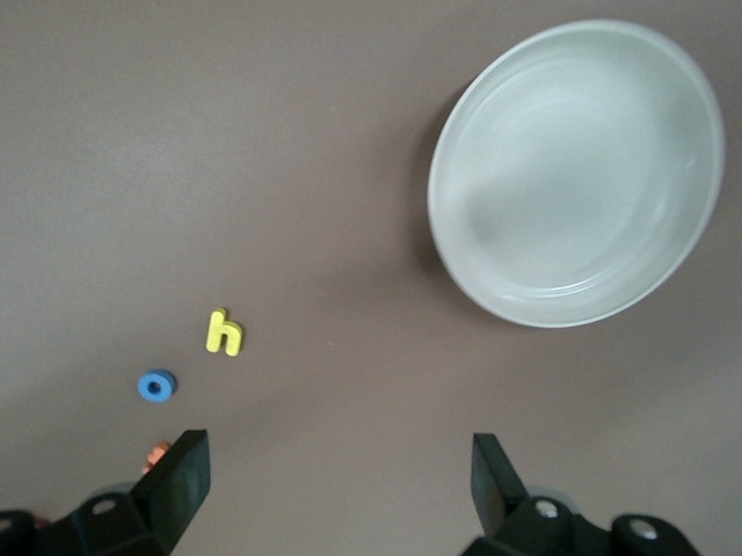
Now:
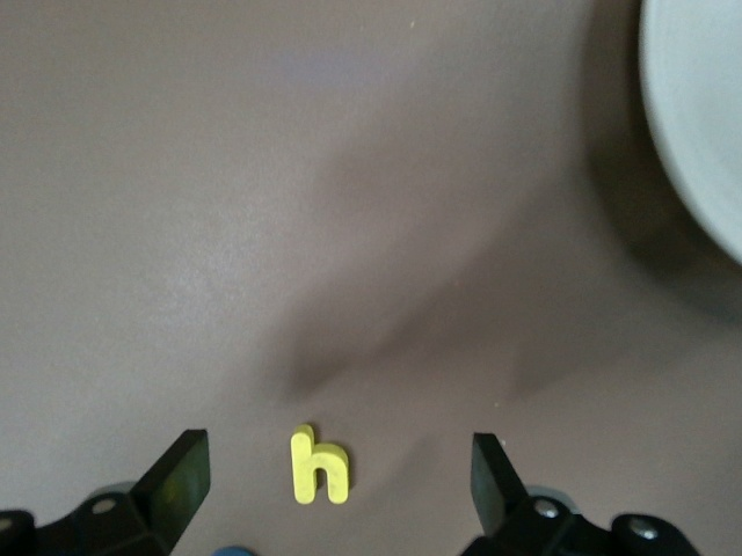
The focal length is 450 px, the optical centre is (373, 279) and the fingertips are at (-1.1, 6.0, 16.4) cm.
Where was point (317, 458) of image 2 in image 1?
[224, 328]
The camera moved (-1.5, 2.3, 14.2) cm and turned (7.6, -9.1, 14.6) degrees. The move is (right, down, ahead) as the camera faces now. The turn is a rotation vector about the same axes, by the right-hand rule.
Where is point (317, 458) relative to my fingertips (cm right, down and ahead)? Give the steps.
Same point in image 1: (224, 328)
Lens distortion: small
Corrected for the turn = (224, 328) rotated by (-7.6, 9.1, -14.6) degrees = (321, 413)
Parallax in y = 413 - 458 = -45 px
Pixels from centre = 413 - 279 = 134 px
Depth = (focal length * move down - pixels from centre * move ahead) / parallax = (450 * 2.3 - 134 * 14.2) / (-45) = (1035 - 1902.8) / (-45) = -867.8 / (-45) = 19.3 cm
Right of the camera = (x - centre x) * depth / focal length = (317 - 373) * 19.3 / 450 = -2.4 cm
Down from the camera = (y - centre y) * depth / focal length = (458 - 279) * 19.3 / 450 = 7.7 cm
From the fingertips = (right, down, depth) - fingertips = (-2.4, 7.7, 19.3) - (-1.1, 6.0, 16.4) = (-1.3, 1.7, 2.9) cm
Between the fingers? no
